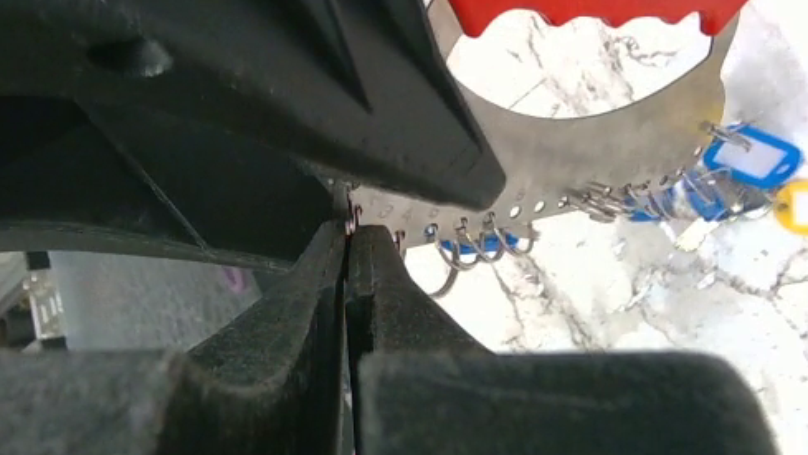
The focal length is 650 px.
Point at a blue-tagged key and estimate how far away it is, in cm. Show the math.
Position in the image: (760, 161)
Opposite edges: (741, 183), (764, 133)
Span in pixels = sqrt((764 - 741)^2 + (183 - 133)^2) = 55 px
Actual span: about 2.3 cm
Depth = focal length * actual span / span in pixels = 650 * 2.3 / 55 = 27.2 cm
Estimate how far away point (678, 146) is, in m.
0.22
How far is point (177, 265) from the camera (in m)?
0.60
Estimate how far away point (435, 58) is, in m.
0.12
